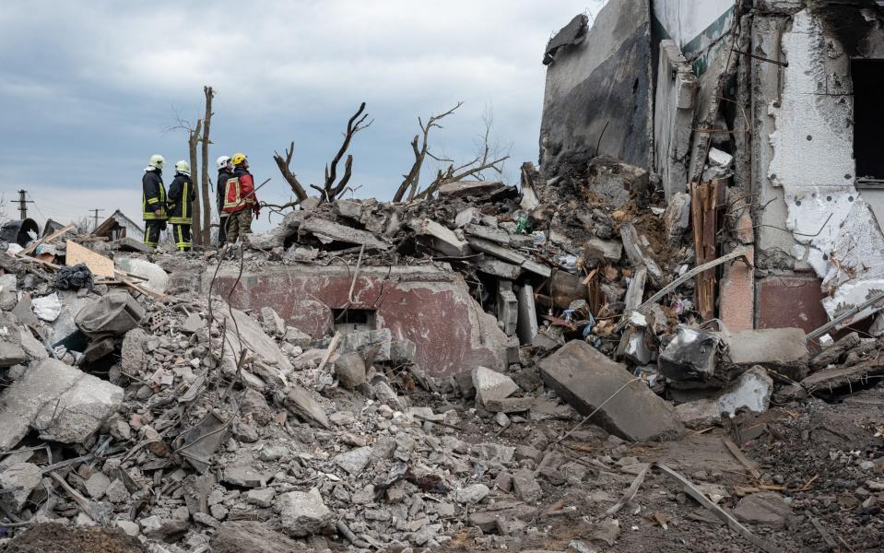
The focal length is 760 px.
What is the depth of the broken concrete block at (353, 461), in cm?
486.3
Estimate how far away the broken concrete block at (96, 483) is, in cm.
452.0
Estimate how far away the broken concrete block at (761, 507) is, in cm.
460.2
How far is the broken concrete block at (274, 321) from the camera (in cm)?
712.9
